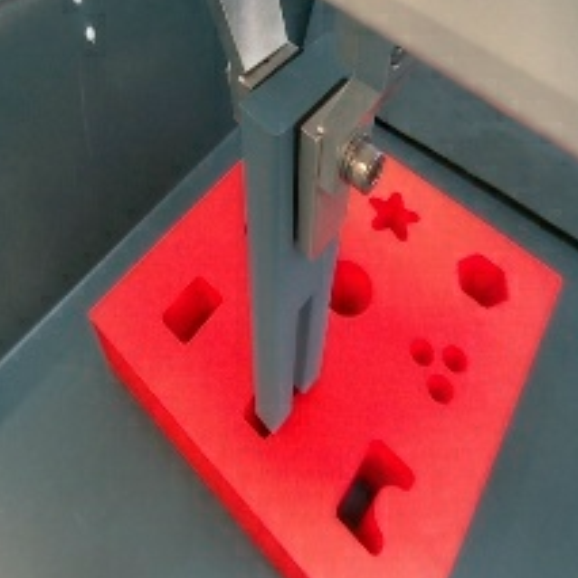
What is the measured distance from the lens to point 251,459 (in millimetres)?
227

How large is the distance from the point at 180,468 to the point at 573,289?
1.095 ft

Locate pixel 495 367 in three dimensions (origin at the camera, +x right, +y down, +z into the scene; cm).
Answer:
(12.6, 3.6, 26.3)

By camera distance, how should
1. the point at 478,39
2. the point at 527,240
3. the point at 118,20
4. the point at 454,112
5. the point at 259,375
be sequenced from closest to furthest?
the point at 478,39
the point at 259,375
the point at 118,20
the point at 527,240
the point at 454,112

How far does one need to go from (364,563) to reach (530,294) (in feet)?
0.59

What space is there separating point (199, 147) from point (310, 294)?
0.26 meters

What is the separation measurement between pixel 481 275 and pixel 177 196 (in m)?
0.26

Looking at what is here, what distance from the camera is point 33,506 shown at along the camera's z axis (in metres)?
0.25

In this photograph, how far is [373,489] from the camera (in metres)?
0.27

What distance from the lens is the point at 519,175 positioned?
393mm

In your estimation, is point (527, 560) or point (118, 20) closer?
point (527, 560)

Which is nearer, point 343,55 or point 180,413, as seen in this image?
point 343,55

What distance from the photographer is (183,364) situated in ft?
0.82

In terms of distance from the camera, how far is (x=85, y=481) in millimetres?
262

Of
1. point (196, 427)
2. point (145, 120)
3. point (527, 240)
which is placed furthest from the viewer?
point (527, 240)

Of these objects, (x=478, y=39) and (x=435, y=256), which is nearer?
(x=478, y=39)

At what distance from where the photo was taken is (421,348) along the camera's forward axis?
0.27 metres

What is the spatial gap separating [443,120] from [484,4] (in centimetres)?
37.9

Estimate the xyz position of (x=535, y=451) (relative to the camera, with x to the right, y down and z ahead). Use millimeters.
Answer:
(169, 84, 294)

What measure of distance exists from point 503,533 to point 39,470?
0.30 m

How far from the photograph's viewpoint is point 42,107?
27.7 centimetres

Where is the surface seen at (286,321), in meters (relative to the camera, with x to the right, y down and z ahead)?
(-0.001, 0.010, 0.167)

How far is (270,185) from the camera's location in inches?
4.81
